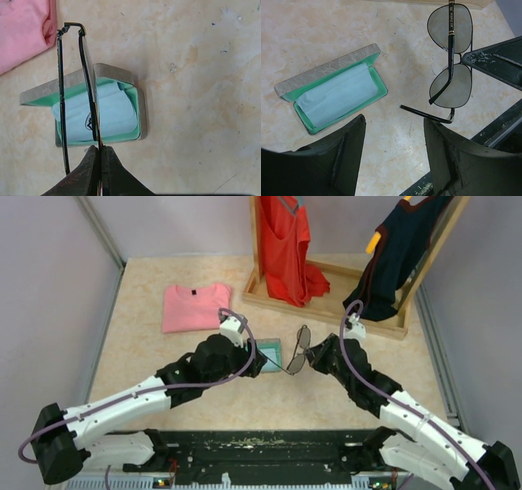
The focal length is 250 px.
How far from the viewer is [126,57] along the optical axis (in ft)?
1.132

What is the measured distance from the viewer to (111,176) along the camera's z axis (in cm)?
9.3

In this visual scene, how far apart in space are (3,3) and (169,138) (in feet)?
1.569

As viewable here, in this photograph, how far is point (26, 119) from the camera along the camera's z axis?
1.536 feet

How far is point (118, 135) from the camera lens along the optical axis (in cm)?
32.9

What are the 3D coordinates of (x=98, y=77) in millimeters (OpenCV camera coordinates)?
(-34, -21, 258)

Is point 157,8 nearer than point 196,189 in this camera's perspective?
No

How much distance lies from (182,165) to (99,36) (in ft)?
0.732

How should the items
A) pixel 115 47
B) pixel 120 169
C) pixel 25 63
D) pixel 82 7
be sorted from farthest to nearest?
pixel 25 63, pixel 82 7, pixel 115 47, pixel 120 169

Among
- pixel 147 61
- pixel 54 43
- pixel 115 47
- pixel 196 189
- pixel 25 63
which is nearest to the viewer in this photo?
pixel 196 189

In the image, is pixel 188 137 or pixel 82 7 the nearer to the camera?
pixel 188 137

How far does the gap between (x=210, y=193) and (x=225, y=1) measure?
0.201 metres

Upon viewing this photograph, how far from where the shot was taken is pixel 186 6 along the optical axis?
11.95 inches

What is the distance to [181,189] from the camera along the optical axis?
0.276m

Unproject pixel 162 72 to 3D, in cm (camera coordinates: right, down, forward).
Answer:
(3.9, -3.0, 30.9)

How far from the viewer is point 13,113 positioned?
49.9 centimetres

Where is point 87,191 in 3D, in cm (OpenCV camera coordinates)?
(-1.4, 3.0, 7.9)

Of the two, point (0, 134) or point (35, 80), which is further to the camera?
point (0, 134)

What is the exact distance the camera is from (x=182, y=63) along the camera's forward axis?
0.296 metres

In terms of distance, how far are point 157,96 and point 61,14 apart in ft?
0.819

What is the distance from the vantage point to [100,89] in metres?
0.320

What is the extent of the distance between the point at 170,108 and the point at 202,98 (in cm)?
3.9

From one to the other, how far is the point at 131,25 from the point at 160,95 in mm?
109
